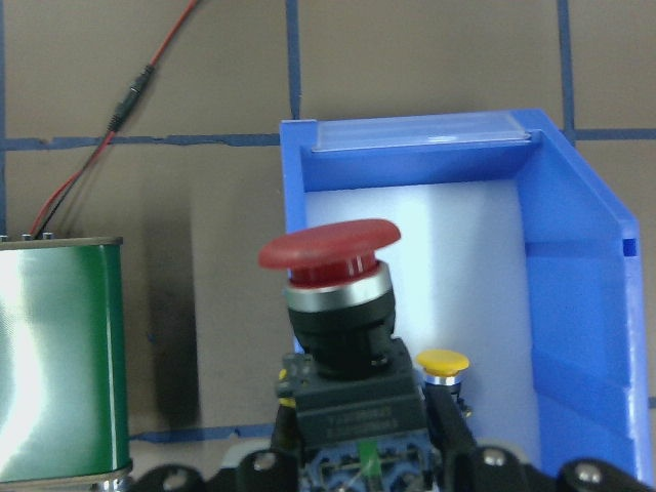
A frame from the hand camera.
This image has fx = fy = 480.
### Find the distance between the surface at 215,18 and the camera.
39.1 cm.

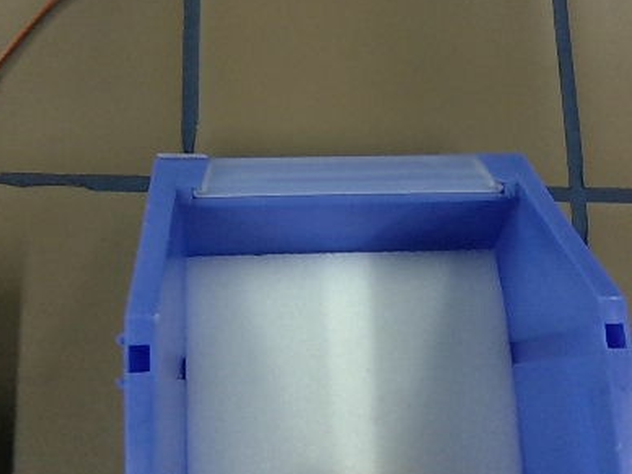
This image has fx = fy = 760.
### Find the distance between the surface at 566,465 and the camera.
34.4 cm.

